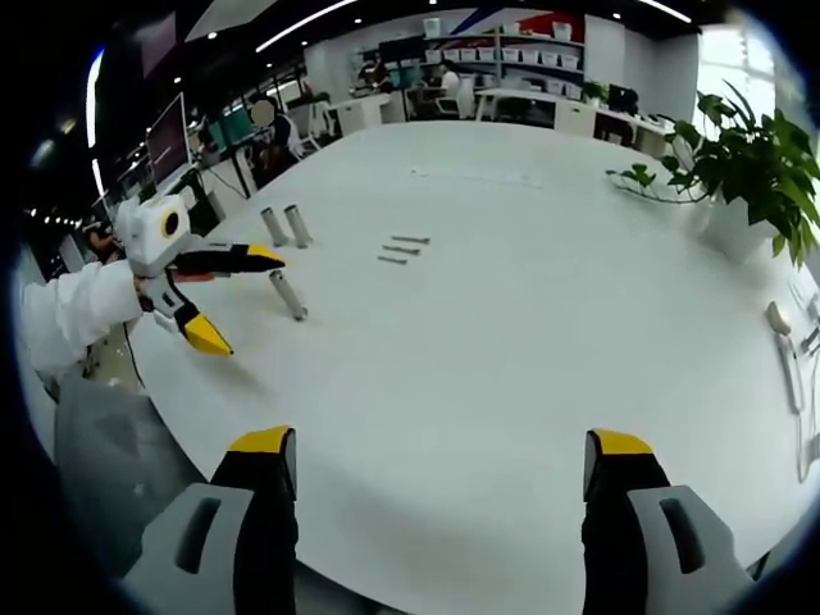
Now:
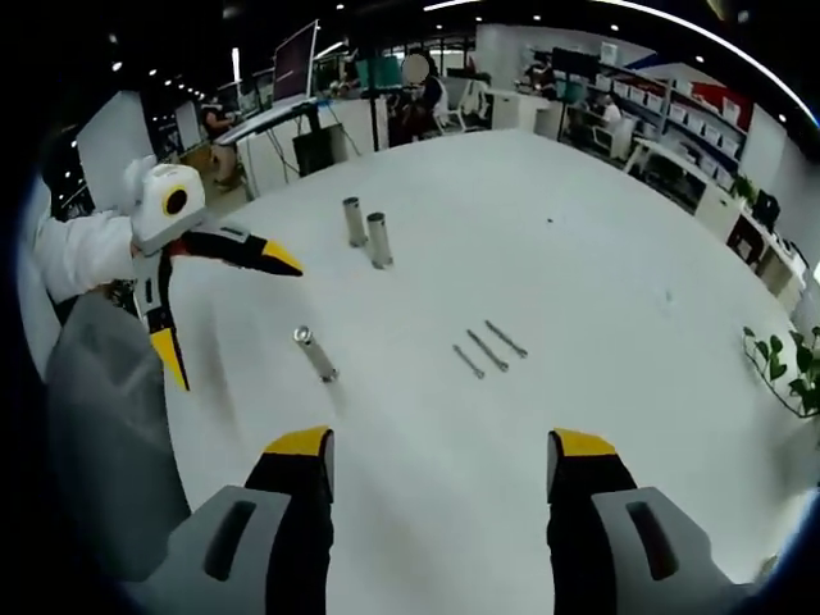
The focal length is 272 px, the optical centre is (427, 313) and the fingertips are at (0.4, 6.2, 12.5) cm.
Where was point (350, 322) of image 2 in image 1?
[300, 282]
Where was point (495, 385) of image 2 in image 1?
[416, 267]
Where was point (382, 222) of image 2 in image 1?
[296, 210]
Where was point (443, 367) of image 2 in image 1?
[375, 272]
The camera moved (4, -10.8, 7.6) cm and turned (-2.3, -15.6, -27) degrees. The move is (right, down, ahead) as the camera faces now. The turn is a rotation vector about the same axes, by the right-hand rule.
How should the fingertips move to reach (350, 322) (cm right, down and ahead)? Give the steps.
Same point in image 1: (300, 282)
Lens distortion: too large to triangulate
Depth ≈ 26.0 cm
Right of the camera ≈ -7.6 cm
Down from the camera ≈ 0.9 cm
Offset = (right, down, depth) - fingertips = (-7.6, 0.9, 26.0) - (0.4, 6.2, 12.5) = (-8.0, -5.3, 13.5) cm
Between the fingers? no
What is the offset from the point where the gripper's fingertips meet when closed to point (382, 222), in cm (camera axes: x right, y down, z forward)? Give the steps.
Same point in image 1: (296, 210)
Lens distortion: too large to triangulate
Depth ≈ 26.6 cm
Right of the camera ≈ -4.6 cm
Down from the camera ≈ -9.3 cm
Offset = (right, down, depth) - fingertips = (-4.6, -9.3, 26.6) - (0.4, 6.2, 12.5) = (-5.0, -15.5, 14.1) cm
Between the fingers? no
